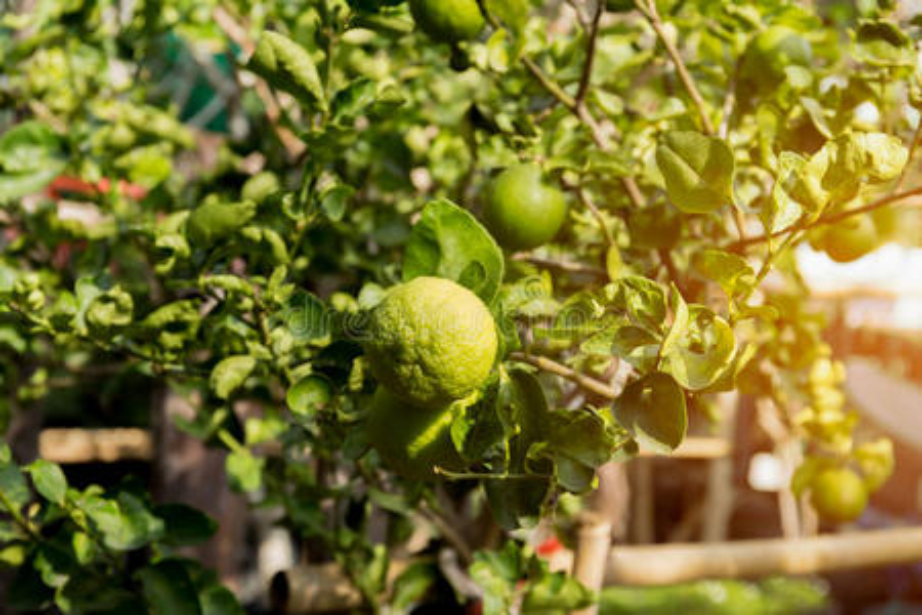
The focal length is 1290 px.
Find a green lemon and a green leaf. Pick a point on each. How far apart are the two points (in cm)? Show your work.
Green lemon: at (431, 341), depth ≈ 56.2 cm
Green leaf: at (523, 437), depth ≈ 60.1 cm
Offset across the image ≈ 6.2 cm
Depth offset = 60.1 − 56.2 = 3.9 cm
Total distance = √(offset across the image² + depth offset²) = √(6.2² + 3.9²) = 7.3 cm
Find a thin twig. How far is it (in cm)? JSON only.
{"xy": [568, 374], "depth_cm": 63.6}
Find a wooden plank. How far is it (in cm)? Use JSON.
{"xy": [95, 445], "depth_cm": 136.3}
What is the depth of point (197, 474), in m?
1.289
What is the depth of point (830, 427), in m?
0.946
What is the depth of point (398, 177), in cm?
93.4
